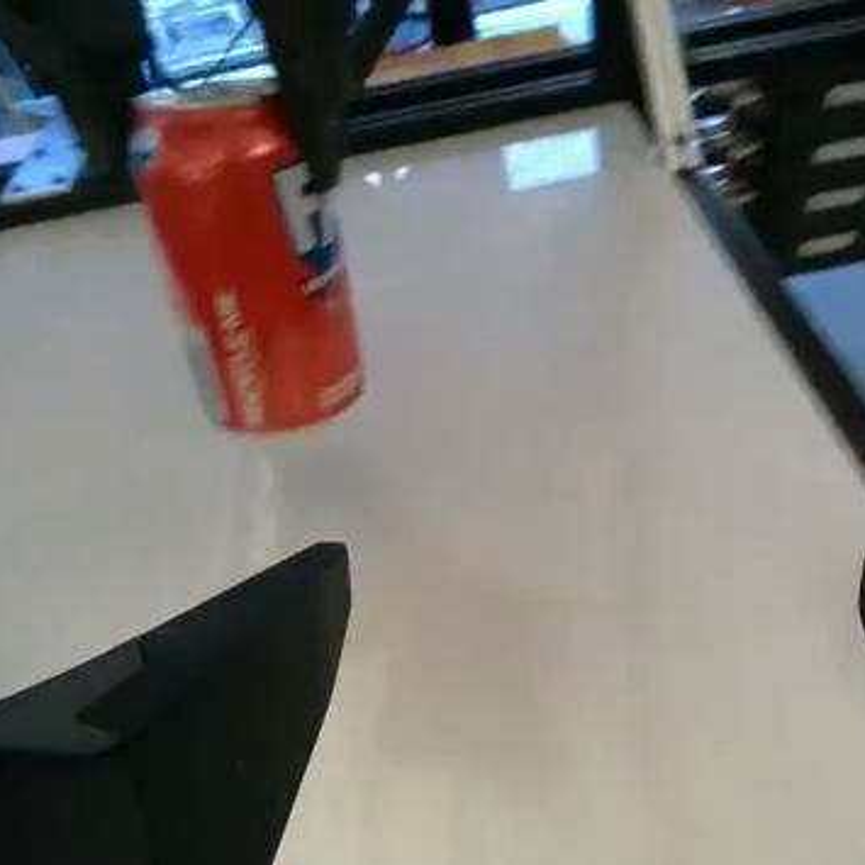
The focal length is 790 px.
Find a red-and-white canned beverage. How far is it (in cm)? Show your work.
Pixel: (247, 232)
Endpoints: (203, 89), (304, 425)
Size in pixels = √((304 - 203)² + (425 - 89)²) = 351 px
Actual size ≈ 11.6 cm
Depth = focal length · actual size / size in pixels = 790 · 11.6 / 351 = 26.1 cm
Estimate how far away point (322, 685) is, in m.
0.097
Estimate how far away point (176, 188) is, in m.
0.242
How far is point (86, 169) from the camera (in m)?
0.562
